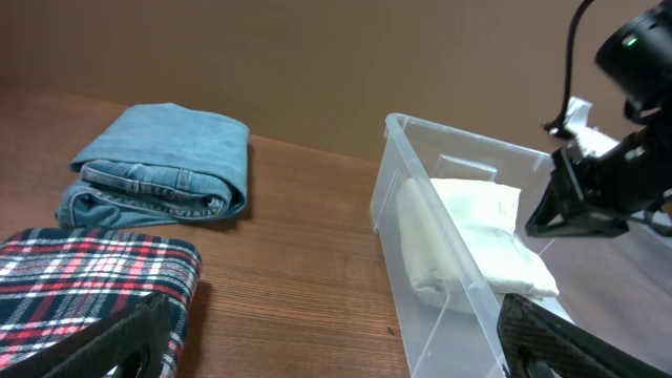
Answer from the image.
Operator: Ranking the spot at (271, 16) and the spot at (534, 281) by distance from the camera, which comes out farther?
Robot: spot at (271, 16)
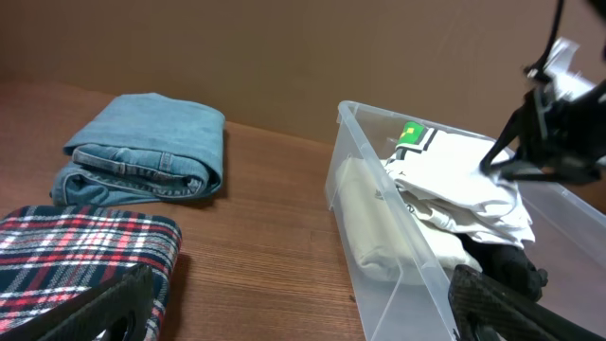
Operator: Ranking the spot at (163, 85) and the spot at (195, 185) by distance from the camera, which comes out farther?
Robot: spot at (163, 85)
